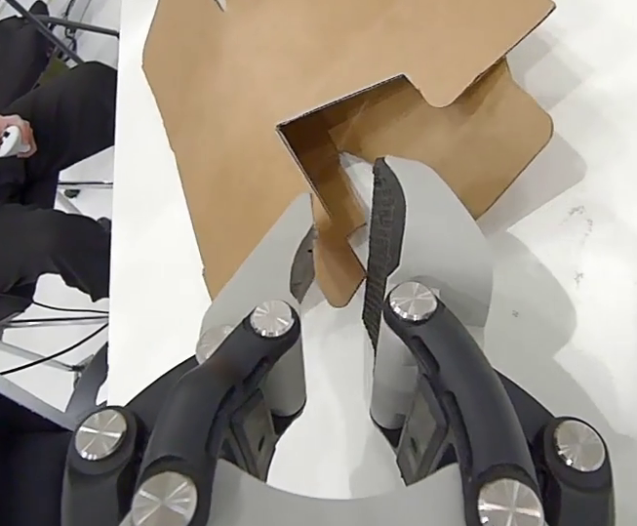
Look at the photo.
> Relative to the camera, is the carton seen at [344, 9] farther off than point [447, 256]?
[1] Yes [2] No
1
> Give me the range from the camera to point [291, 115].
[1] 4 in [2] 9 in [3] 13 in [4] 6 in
4
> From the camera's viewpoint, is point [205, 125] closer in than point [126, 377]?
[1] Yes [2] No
1
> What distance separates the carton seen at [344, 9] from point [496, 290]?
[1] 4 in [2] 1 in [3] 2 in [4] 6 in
1
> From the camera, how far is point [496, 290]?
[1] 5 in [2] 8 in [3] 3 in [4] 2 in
1
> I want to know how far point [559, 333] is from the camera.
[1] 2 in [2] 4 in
2
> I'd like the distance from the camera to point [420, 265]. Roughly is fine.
4 in
